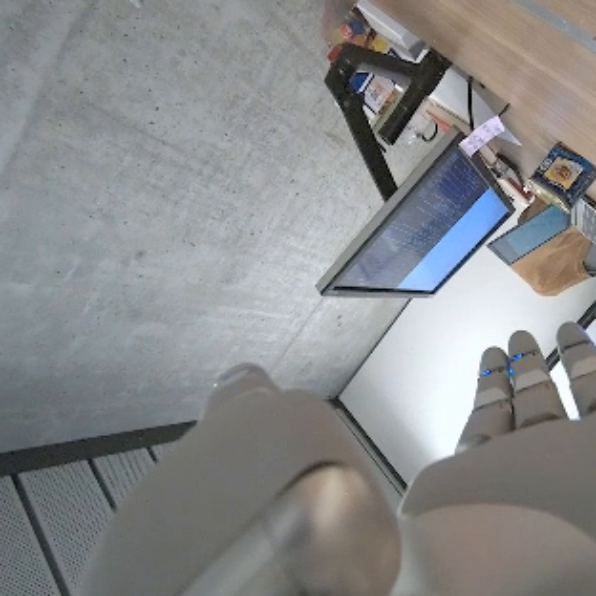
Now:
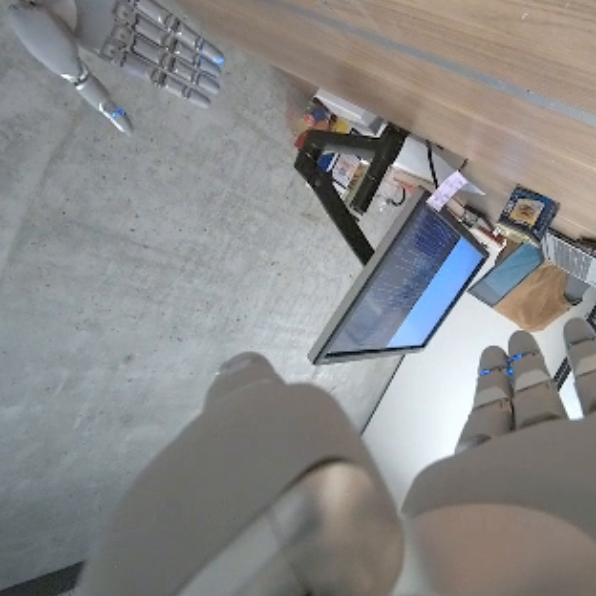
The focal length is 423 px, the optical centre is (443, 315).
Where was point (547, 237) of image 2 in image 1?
[579, 203]
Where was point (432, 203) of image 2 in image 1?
[465, 146]
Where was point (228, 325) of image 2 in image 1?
[241, 238]
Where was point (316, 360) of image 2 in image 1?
[324, 290]
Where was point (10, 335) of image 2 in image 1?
[23, 212]
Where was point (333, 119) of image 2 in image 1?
[372, 35]
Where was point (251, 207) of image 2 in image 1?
[275, 118]
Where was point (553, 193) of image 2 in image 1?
[594, 157]
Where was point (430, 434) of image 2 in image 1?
[432, 378]
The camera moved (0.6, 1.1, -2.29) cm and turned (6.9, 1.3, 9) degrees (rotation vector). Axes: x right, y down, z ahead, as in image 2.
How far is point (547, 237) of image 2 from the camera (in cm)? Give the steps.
In image 1: (579, 203)
Lens distortion: small, but non-square pixels can throw off triangulation
Depth ≈ 104.6 cm
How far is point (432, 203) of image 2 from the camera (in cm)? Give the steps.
In image 1: (465, 146)
Lens distortion: small, but non-square pixels can throw off triangulation
Depth ≈ 79.8 cm
